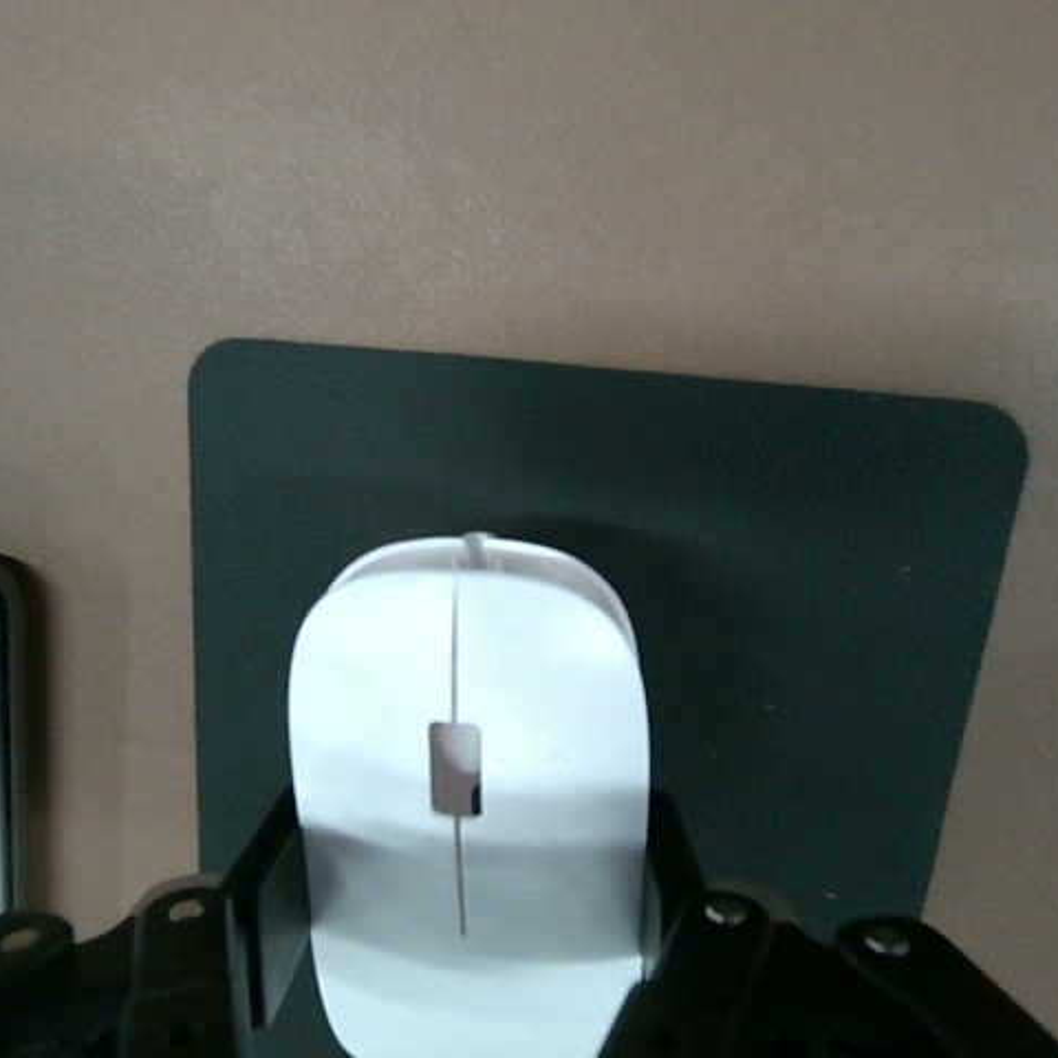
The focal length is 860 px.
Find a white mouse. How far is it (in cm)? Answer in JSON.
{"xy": [470, 726], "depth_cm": 13.6}
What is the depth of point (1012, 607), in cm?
16.6
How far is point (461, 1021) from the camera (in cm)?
15.1
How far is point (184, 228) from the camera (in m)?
0.165
